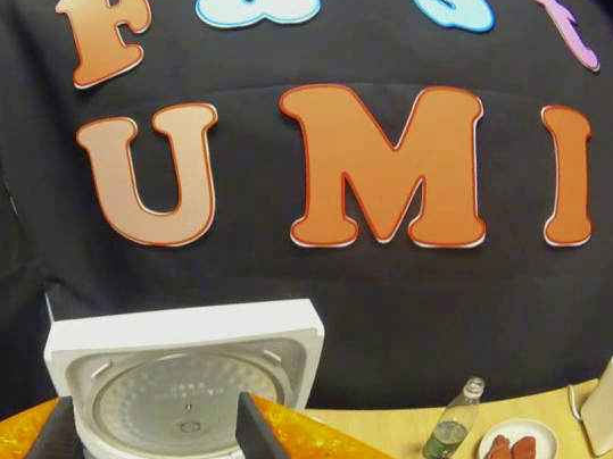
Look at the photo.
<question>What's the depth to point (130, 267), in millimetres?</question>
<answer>745 mm</answer>
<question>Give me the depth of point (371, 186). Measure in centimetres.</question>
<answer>60.3 cm</answer>
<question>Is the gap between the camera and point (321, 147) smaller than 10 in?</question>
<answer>No</answer>
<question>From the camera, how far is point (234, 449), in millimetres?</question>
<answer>348 mm</answer>
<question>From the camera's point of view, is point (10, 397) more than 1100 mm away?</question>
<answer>No</answer>
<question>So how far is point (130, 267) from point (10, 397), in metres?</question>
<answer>0.485 m</answer>
